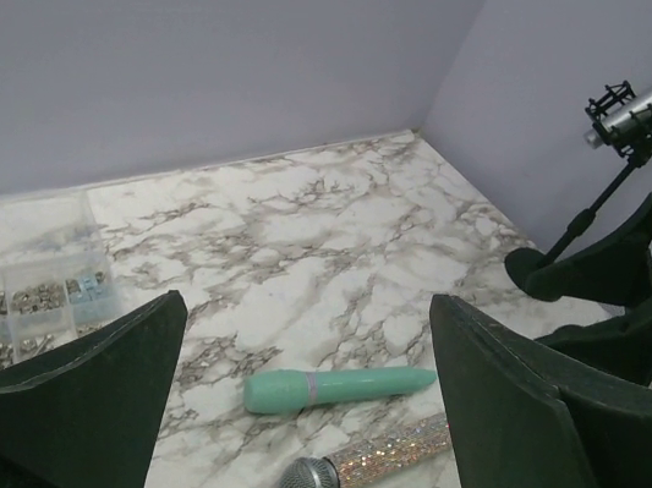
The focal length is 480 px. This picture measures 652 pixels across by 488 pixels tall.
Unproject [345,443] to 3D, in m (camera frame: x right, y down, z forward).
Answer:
(0.021, 0.215, 0.512)

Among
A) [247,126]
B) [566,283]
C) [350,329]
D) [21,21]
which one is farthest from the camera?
[247,126]

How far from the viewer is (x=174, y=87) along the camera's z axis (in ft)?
2.072

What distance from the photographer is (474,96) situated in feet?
3.109

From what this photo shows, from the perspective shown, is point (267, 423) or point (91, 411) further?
point (267, 423)

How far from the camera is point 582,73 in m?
0.782

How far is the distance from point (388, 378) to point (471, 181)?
585 millimetres

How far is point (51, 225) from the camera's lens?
590 millimetres

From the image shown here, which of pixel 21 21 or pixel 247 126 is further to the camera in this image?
pixel 247 126

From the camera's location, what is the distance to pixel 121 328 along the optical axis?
11.2 centimetres

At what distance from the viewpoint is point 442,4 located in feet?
2.667

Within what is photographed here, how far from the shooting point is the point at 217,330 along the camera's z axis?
559 millimetres

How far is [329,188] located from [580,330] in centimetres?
53.8

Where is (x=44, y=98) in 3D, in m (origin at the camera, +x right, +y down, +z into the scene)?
(-0.320, -0.166, 0.544)

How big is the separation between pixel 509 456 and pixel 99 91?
0.618 m

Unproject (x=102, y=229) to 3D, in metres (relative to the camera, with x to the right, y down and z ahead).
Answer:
(-0.285, -0.019, 0.611)

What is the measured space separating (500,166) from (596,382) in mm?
929

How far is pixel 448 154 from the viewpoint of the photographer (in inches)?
40.56

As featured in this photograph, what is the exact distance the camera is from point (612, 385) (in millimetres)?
79

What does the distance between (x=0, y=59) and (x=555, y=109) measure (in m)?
0.813

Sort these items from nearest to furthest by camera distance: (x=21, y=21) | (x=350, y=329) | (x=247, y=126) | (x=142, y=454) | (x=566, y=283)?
(x=142, y=454)
(x=566, y=283)
(x=21, y=21)
(x=350, y=329)
(x=247, y=126)

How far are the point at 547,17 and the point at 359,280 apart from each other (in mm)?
558

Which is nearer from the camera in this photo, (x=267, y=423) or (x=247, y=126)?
(x=267, y=423)
